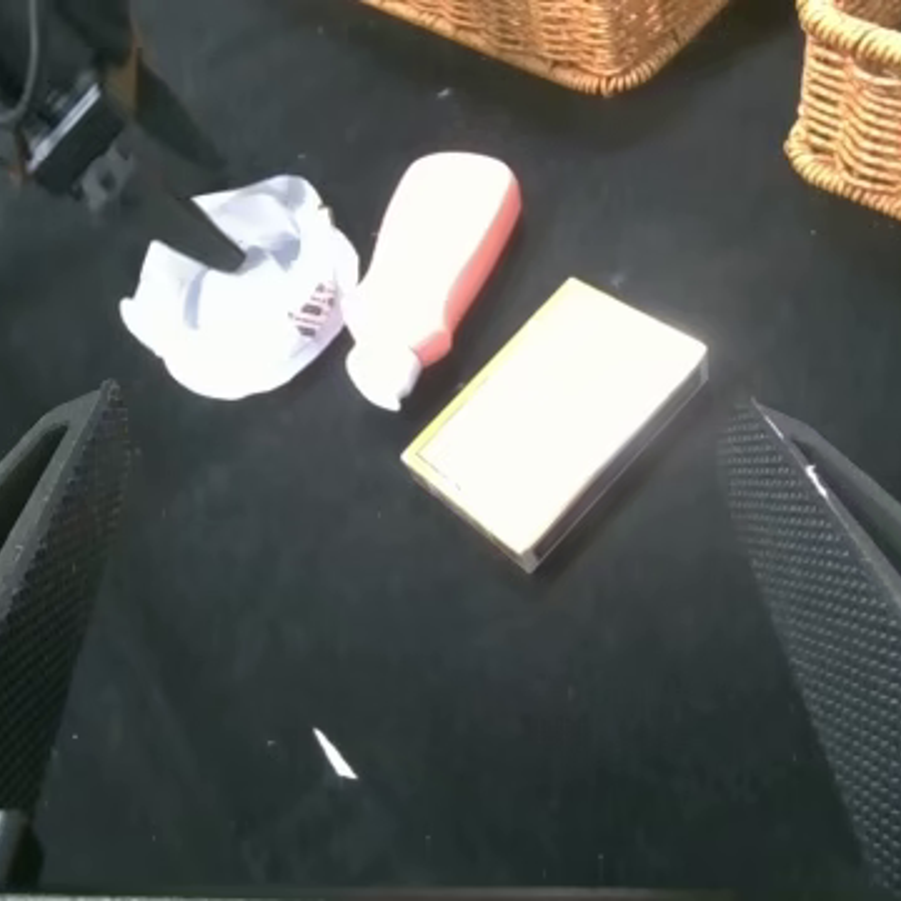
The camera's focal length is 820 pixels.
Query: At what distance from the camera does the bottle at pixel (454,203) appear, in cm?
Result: Roughly 33.4 centimeters.
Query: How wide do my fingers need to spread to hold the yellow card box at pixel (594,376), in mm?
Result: Looks like 62 millimeters.
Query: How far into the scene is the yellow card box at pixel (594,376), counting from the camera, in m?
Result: 0.285 meters from the camera.
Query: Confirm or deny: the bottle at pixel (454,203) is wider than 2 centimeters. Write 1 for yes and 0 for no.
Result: 1
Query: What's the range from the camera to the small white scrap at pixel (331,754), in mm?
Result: Approximately 276 millimeters.
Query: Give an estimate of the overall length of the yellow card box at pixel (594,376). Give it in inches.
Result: 3.8 inches.
